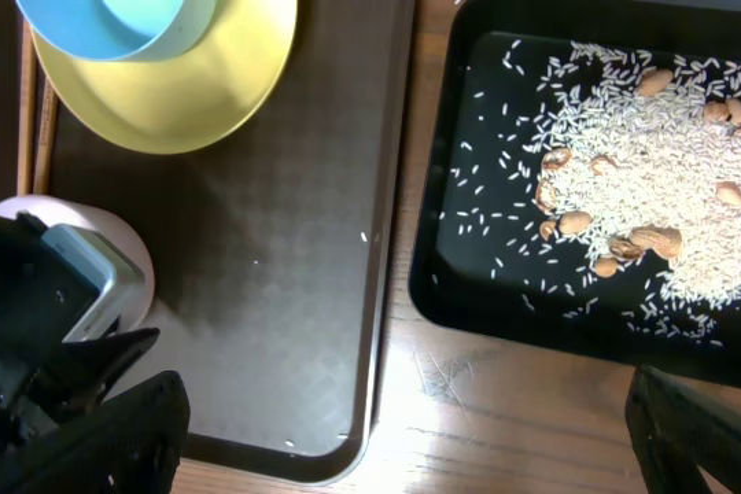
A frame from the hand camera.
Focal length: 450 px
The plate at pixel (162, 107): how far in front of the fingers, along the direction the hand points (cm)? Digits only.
23.9
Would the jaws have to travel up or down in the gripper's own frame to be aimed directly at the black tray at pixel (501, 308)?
down
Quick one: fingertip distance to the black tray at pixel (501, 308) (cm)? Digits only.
20.6
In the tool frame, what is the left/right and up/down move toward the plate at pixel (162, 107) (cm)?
left 16.2 and up 3.1
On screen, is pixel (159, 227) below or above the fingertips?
above
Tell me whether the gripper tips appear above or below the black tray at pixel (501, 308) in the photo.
below
